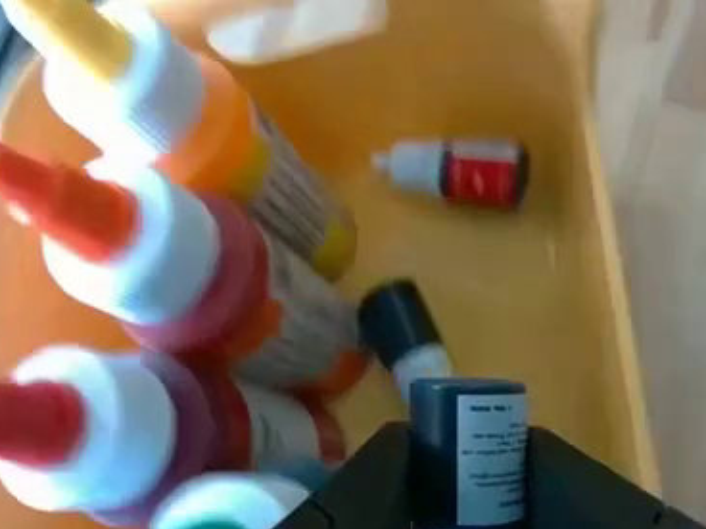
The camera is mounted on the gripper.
Query: For the orange rectangular plastic tray at (561,288), give the up-or-down offset from the gripper's boresight in the wrist image. Measure in inches.
Result: 0.4 inches up
Query: Please say if the orange rectangular plastic tray at (561,288) is on the left or right of the tool.
Result: right
Query: If we only count the gripper's forward direction, how far is the orange rectangular plastic tray at (561,288) from the fingertips in inches?
Result: around 3.2 inches
